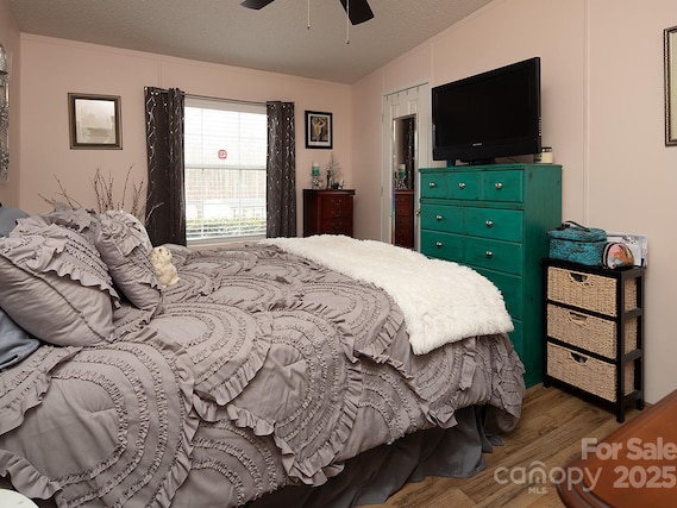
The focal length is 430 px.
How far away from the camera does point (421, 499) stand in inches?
66.9

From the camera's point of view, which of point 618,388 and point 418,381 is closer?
point 418,381

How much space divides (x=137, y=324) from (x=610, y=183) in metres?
2.65

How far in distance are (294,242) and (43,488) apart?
205 cm

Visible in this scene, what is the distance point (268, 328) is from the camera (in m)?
1.36

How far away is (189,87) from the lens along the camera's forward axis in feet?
14.2

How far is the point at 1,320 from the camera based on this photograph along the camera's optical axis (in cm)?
109

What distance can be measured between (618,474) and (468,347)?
124 cm

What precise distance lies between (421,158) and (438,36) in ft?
3.53

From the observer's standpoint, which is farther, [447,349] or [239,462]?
[447,349]

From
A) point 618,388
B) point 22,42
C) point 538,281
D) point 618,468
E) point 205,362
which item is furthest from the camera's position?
point 22,42

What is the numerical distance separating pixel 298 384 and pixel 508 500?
1034 mm

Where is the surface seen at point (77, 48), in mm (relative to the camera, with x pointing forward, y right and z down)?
(3802, -2377, -1876)

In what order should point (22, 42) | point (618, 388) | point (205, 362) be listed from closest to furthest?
point (205, 362) → point (618, 388) → point (22, 42)

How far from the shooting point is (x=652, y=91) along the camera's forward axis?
2.36 metres

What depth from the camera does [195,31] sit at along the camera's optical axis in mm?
3645

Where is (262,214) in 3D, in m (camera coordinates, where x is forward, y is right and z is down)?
(4.91, -0.89, -0.46)

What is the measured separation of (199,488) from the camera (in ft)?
3.79

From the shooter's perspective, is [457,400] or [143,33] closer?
[457,400]

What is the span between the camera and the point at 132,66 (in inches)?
160

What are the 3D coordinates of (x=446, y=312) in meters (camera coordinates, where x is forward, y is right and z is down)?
(1.72, 0.43, 0.23)

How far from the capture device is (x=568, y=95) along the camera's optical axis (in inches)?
110

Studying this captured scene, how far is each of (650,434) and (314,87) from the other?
16.7 ft
